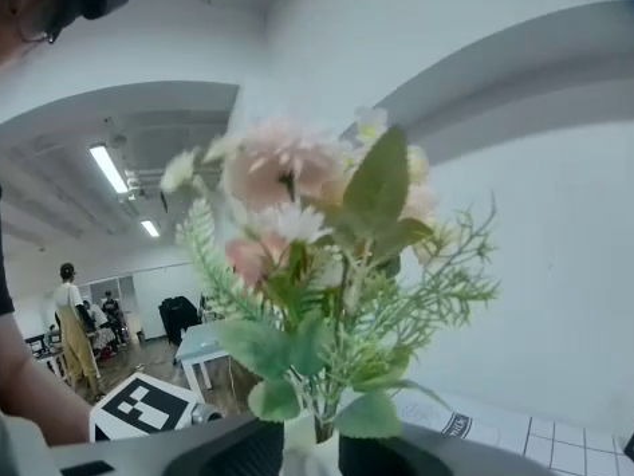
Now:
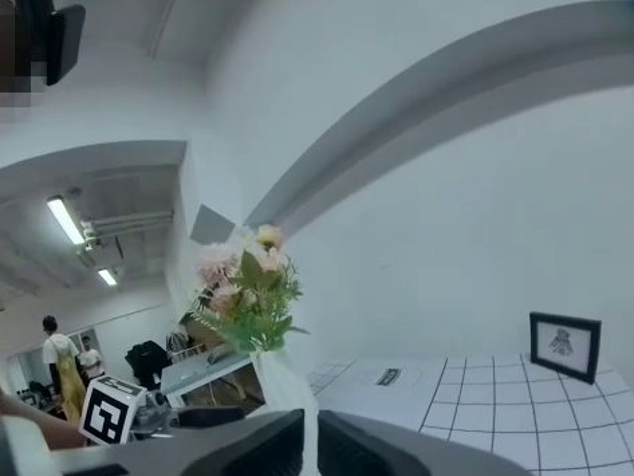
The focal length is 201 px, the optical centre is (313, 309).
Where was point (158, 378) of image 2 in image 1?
[184, 334]
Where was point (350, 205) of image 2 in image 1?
[442, 176]
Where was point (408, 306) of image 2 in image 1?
[494, 330]
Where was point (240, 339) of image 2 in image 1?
moved
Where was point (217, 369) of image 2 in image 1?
hidden
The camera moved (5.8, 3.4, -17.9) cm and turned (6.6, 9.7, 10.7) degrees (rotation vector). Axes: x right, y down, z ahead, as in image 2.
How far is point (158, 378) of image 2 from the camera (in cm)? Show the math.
In image 1: (184, 334)
Lens distortion: too large to triangulate
Depth by eye: about 255.4 cm
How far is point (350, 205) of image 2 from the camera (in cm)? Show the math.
In image 1: (442, 176)
Lens distortion: too large to triangulate
Depth by eye: about 68.5 cm
